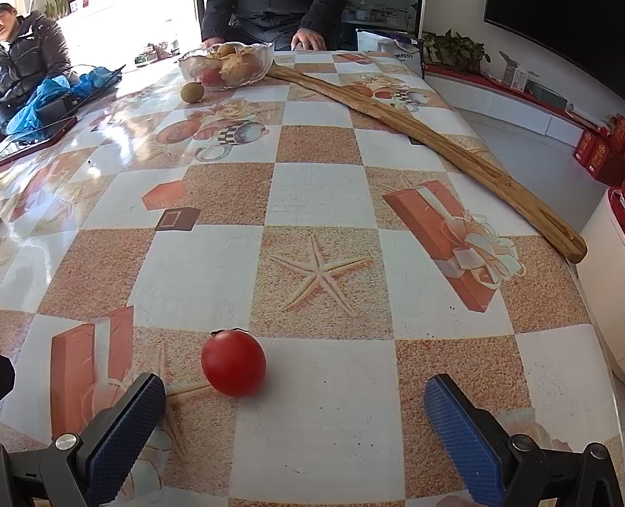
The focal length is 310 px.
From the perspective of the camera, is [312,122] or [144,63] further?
[144,63]

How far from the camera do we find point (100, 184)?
0.201 metres

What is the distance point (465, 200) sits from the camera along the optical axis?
0.626ft

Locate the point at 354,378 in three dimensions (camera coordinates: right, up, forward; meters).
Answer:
(0.017, -0.048, 0.112)

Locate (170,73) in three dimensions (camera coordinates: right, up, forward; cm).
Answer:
(-23.5, 31.8, 43.3)

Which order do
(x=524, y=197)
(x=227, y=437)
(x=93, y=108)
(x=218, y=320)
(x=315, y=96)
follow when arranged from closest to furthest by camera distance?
(x=227, y=437), (x=218, y=320), (x=524, y=197), (x=315, y=96), (x=93, y=108)

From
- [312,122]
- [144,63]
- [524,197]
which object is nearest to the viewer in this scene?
[524,197]

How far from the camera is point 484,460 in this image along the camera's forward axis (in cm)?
5.9

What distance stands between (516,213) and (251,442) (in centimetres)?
20.8

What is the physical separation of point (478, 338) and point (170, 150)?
25.1 cm

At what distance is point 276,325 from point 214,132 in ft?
0.637

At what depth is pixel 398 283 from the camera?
0.144m

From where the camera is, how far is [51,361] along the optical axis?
10.5 centimetres

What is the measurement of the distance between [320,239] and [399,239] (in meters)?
0.043

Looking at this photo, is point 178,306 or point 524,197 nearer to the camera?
point 178,306

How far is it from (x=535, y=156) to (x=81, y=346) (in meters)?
2.136

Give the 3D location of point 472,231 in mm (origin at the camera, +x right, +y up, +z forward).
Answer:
(96, 15, 171)

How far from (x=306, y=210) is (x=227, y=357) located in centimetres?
10.3

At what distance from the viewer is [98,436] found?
59 mm

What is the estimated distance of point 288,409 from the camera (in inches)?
4.07

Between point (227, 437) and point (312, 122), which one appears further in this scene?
point (312, 122)

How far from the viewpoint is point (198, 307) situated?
13.1 centimetres

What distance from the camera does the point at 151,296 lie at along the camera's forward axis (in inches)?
5.26
